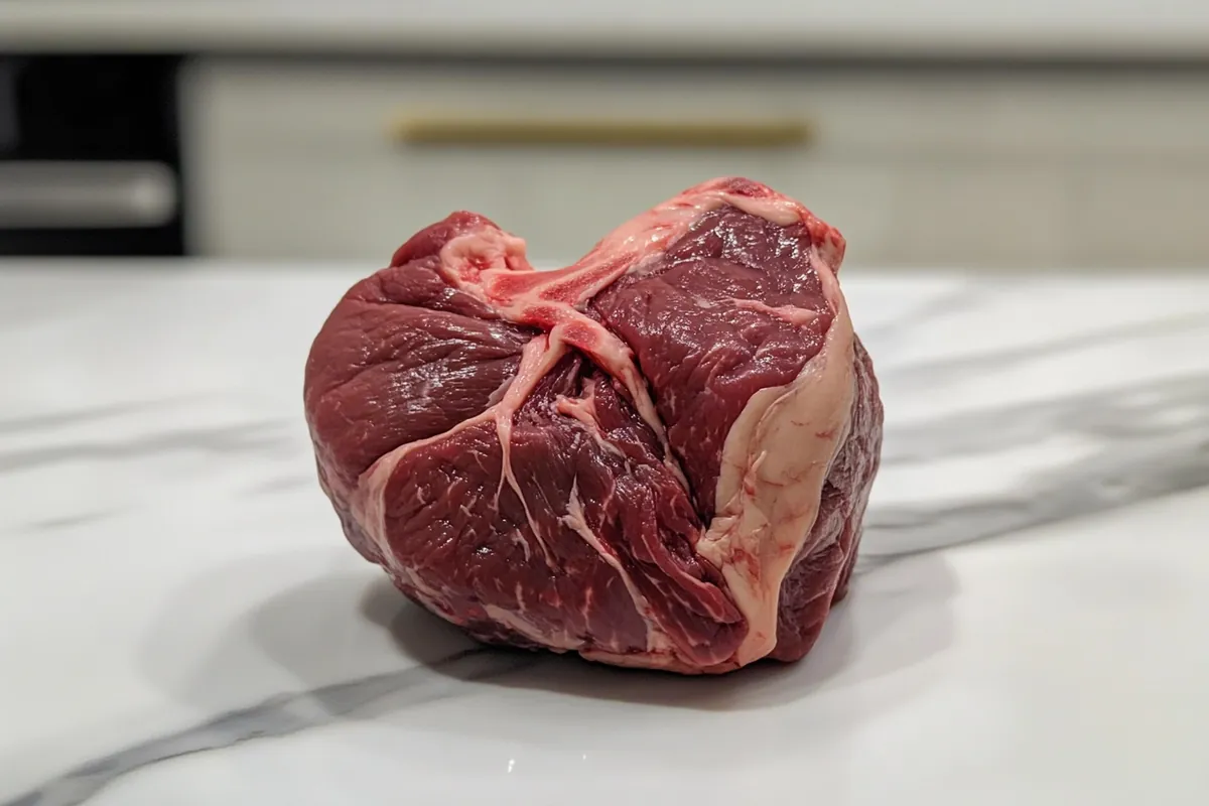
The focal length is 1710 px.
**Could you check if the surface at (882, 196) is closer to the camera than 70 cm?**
no

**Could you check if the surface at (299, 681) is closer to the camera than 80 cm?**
yes

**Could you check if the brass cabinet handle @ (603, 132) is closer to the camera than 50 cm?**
no

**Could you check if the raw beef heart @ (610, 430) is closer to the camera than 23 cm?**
no

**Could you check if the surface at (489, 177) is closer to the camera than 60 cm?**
no

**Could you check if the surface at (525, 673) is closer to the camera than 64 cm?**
yes

